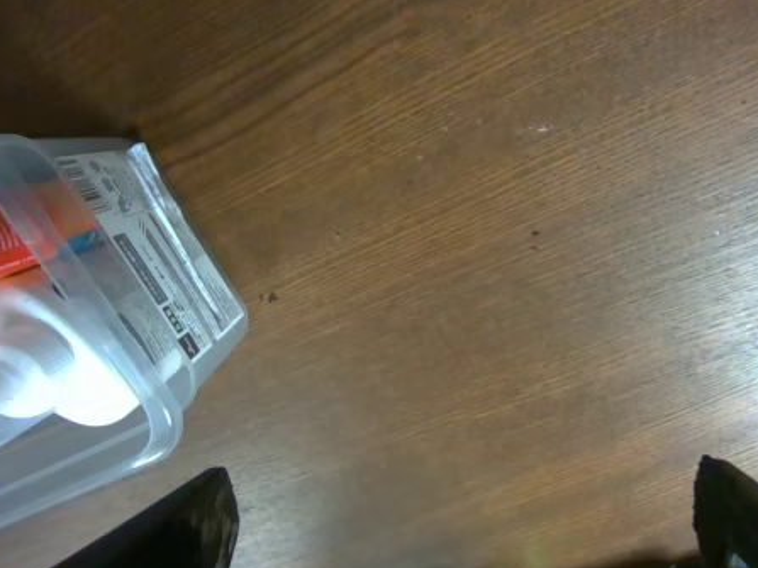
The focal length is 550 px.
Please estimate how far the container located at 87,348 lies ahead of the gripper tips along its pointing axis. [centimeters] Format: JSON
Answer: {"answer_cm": 8.7}
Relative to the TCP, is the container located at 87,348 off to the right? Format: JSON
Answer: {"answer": false}
